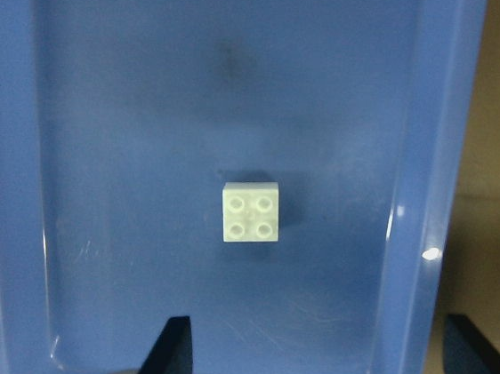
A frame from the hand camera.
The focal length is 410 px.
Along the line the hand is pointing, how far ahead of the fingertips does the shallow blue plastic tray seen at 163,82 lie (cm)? 10.0 cm
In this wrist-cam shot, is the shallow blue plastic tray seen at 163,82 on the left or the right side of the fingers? Left
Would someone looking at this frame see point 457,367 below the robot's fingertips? Yes
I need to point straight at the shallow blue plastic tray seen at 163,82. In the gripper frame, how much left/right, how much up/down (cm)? Left 8.8 cm / up 10.2 cm
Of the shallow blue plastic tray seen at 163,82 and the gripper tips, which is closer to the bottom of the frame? The gripper tips
